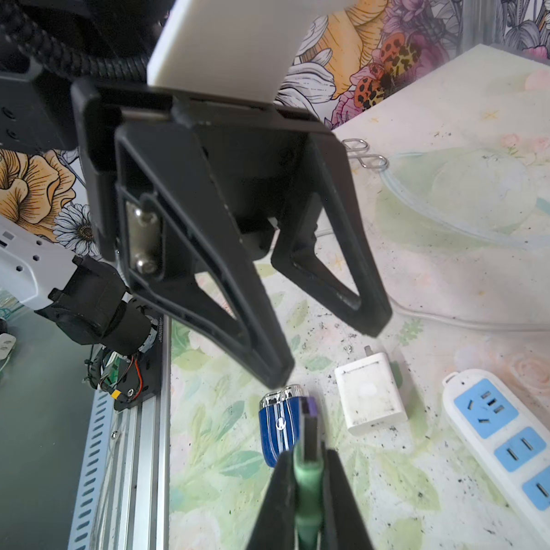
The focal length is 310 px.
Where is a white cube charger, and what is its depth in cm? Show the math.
Pixel: (373, 409)
Edges: (341, 403), (395, 385)
Size in the image = √((395 − 341)² + (403 − 385)²) = 57 px
True size ≈ 5.3 cm
Distance from the camera = focal length × true size / size in the image = 310 × 5.3 / 57 = 28.8 cm
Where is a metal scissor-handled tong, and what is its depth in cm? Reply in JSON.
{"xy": [370, 161], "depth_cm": 53.2}
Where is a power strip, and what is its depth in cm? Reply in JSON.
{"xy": [547, 486], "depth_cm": 21.2}
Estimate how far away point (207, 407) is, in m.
0.382
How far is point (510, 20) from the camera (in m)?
0.573
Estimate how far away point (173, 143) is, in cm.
9.7
